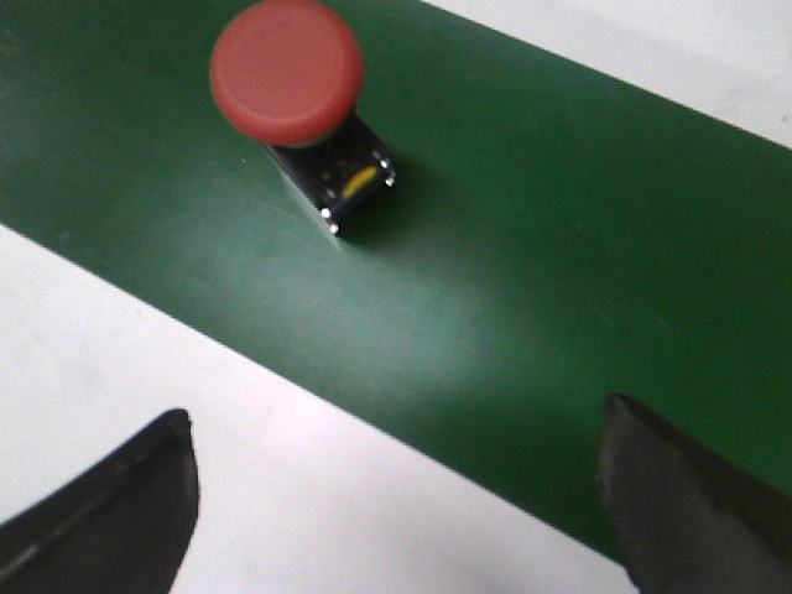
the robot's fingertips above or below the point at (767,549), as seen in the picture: above
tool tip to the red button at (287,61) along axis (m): 0.052
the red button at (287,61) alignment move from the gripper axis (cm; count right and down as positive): (-2.6, -7.0)
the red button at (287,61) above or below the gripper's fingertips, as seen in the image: above
